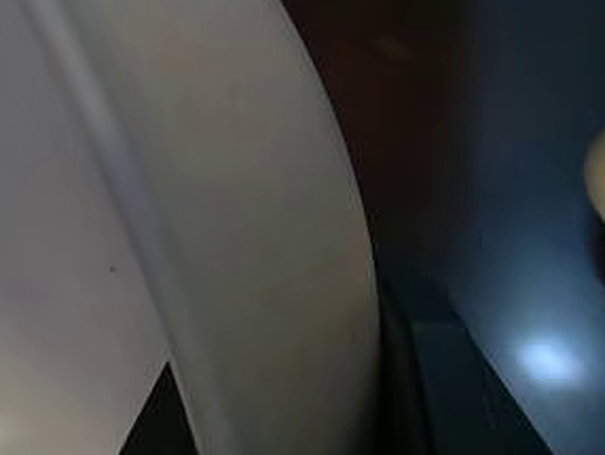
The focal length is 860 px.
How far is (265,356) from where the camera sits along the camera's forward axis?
2.55 inches

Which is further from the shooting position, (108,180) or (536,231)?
(536,231)

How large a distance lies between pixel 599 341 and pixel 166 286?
308 mm

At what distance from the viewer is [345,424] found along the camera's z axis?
0.077 meters

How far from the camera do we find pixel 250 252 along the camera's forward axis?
0.065 m

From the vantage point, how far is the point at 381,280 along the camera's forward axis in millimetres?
91

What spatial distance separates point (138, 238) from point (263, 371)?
16mm

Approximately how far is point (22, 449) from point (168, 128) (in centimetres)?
13.3

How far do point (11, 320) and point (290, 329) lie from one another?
0.120m

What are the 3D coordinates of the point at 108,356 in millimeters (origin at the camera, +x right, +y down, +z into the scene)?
(-37, 25, 163)

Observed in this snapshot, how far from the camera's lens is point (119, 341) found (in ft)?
0.529

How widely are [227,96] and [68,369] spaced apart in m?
0.116

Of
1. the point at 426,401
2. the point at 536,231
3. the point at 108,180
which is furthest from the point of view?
the point at 536,231

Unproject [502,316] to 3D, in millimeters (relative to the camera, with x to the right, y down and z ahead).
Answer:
(79, 35, 355)

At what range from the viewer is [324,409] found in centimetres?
7.3

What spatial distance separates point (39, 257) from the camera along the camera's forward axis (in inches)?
6.48

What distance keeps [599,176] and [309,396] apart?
36.8 cm

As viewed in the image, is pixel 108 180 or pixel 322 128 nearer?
pixel 108 180

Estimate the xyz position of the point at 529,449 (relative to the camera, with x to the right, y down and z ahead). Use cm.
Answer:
(1.9, 1.8, 7.5)

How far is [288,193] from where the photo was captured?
2.80 inches

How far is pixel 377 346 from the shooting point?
8.3 cm

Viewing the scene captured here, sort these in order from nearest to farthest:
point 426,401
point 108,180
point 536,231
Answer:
point 108,180
point 426,401
point 536,231
